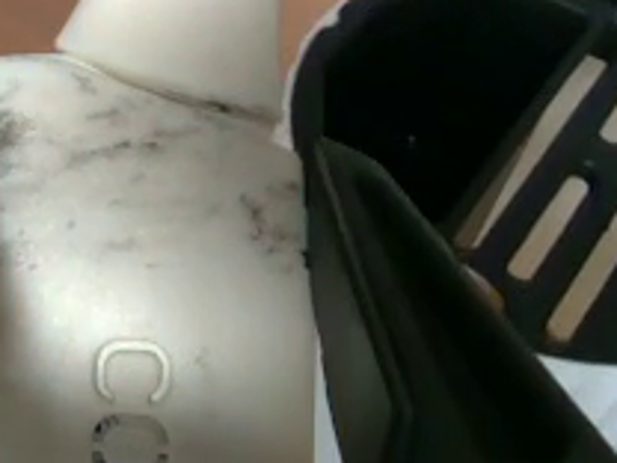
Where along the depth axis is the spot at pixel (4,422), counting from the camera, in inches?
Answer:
4.3 inches
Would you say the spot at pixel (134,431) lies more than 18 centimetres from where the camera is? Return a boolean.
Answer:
False
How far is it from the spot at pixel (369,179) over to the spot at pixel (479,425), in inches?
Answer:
1.4 inches
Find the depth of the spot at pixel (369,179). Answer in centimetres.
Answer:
12.0 centimetres
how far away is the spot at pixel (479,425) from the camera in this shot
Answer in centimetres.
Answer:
9.5 centimetres
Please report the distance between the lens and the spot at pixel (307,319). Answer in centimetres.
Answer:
12.1 centimetres
